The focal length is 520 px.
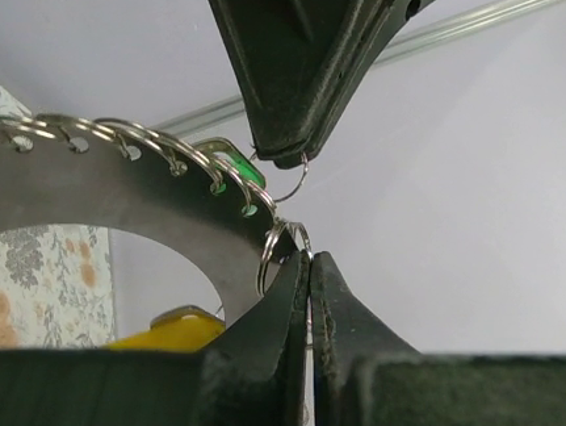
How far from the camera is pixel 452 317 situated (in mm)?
727

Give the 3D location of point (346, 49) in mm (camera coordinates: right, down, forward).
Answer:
(18, -47, 144)

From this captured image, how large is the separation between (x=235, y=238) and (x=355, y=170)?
735mm

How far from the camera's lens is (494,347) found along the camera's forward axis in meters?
0.695

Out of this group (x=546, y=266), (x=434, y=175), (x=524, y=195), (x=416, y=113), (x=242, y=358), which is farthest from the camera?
(x=416, y=113)

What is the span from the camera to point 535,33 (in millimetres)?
883

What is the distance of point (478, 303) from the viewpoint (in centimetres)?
72.4

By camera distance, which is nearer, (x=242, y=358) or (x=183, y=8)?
(x=242, y=358)

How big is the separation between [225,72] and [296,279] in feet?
2.764

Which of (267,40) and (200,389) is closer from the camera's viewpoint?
(200,389)

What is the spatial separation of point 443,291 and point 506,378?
753 mm

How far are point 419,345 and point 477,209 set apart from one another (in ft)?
0.746

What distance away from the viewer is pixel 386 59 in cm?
93.8

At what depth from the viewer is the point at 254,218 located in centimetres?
14.7

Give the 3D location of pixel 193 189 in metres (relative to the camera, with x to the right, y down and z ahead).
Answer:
(-0.024, -0.006, 0.143)

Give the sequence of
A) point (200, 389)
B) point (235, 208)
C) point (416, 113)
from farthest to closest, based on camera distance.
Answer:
point (416, 113) > point (235, 208) > point (200, 389)

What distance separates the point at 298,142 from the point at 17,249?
2.067 feet

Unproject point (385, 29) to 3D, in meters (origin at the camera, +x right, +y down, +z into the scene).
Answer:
(0.034, -0.060, 0.165)

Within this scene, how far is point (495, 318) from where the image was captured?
0.710 metres

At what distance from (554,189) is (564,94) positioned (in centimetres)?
18.2

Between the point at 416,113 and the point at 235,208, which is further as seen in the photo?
the point at 416,113

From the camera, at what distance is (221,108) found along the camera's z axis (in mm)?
971

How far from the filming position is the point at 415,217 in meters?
0.803
